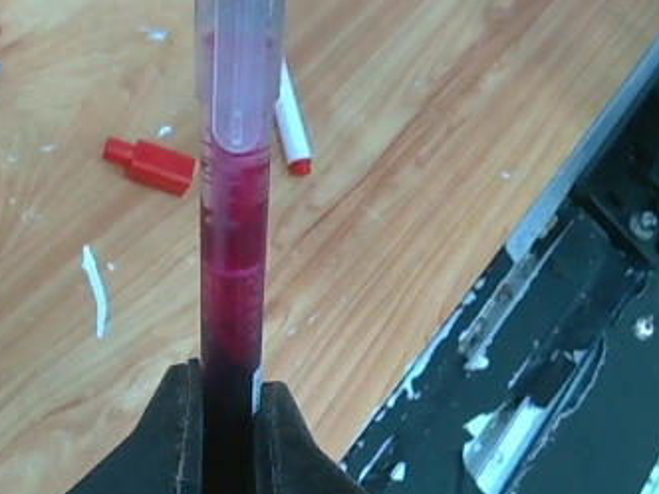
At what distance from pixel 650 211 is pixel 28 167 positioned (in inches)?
11.61

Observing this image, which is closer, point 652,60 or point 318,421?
point 318,421

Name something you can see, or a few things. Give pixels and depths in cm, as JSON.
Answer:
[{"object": "red pen", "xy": [229, 266], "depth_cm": 11.1}]

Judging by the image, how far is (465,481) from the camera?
315 mm

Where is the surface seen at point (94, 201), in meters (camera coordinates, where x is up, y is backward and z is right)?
(0.017, -0.280, -0.087)

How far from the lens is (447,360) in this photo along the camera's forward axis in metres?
0.33

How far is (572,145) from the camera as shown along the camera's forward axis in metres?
0.41

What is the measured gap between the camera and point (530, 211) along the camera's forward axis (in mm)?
379

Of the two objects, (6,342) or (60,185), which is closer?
(6,342)

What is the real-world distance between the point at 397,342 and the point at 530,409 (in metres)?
0.07

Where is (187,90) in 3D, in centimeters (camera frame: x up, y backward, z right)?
(6.3, -31.3, -5.8)

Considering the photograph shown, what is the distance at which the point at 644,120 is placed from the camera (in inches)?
16.56

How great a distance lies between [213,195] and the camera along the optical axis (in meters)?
0.11

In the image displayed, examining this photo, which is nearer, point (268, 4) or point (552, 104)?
point (268, 4)

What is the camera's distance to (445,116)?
372 mm

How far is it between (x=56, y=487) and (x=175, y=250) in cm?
9.6

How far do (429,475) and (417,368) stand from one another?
0.04 metres

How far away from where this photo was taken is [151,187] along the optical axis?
29.2 cm
